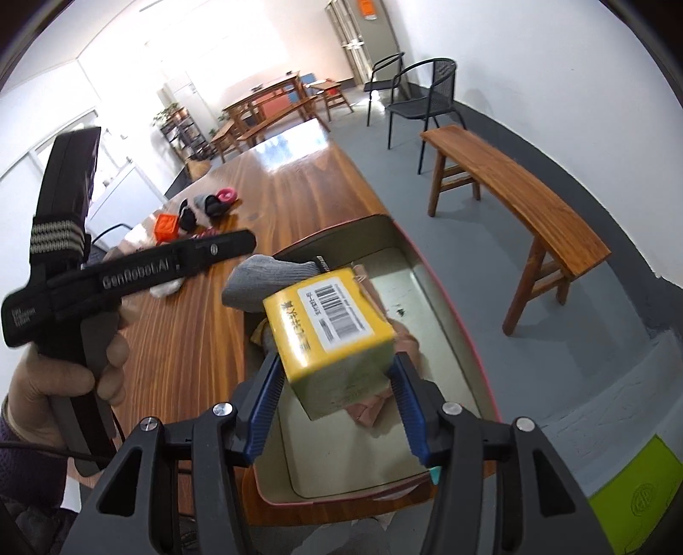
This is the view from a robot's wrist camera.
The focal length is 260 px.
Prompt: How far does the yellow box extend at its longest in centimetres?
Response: 5.8 cm.

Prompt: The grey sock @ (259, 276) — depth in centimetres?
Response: 21.8 cm.

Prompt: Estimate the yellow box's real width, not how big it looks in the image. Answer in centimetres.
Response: 4.0 cm.

